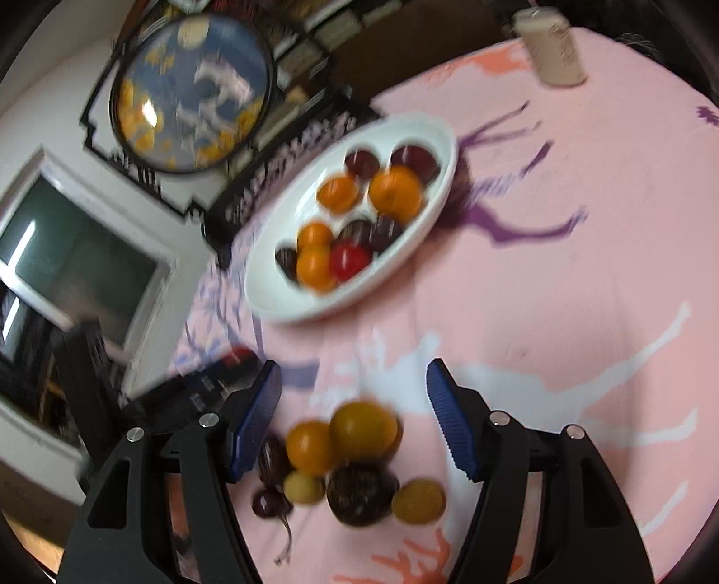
The 3D distance between the surface at <223, 426> and the surface at <319, 382> comes to 0.126 meters.
When the surface at <319, 382> and the surface at <275, 176> are compared by distance to the camera, the closer is the surface at <319, 382>.
Taking depth into account, the surface at <275, 176> and the surface at <336, 224> are 0.242 meters apart.
From the look of it, the surface at <258, 521> is 0.157 meters from the camera.
Measured from the camera, the surface at <223, 426> is 0.073 meters away.
